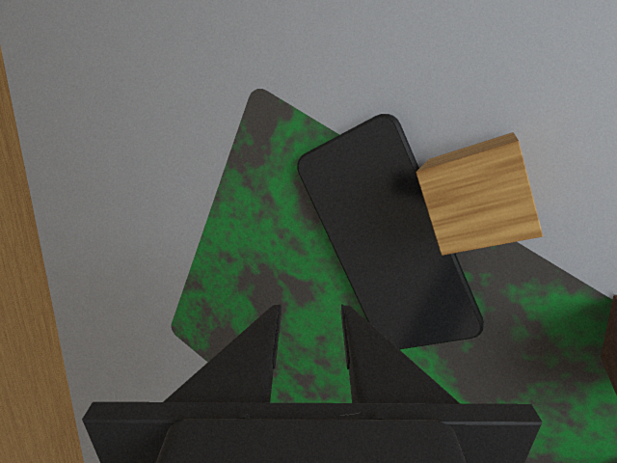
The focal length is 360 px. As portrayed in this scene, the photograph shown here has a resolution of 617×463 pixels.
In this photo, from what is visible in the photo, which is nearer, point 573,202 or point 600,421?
point 573,202

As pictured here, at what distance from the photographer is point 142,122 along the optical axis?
11.93 inches

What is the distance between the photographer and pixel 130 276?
376 millimetres

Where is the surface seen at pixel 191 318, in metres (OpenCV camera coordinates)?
(-0.114, 0.085, 0.355)

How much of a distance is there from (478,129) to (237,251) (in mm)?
197

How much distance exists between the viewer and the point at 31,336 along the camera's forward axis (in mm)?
1963

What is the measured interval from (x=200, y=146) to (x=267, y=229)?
3.31 inches

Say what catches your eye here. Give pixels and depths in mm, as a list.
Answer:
- cube [479,196]: 168 mm
- phone [388,236]: 232 mm

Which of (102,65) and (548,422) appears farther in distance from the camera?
(102,65)

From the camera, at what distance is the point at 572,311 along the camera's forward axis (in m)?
0.21

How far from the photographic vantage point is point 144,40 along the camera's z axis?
276 millimetres

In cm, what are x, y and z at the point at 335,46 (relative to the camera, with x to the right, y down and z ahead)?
(1.6, -11.0, 21.8)

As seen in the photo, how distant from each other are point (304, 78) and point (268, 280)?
15.5 cm

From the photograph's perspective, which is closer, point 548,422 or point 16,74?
point 548,422

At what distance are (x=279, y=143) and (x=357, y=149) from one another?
6.0 centimetres

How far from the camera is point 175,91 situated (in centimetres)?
27.8

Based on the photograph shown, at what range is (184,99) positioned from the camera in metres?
0.28

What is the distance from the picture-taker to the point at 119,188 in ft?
1.12
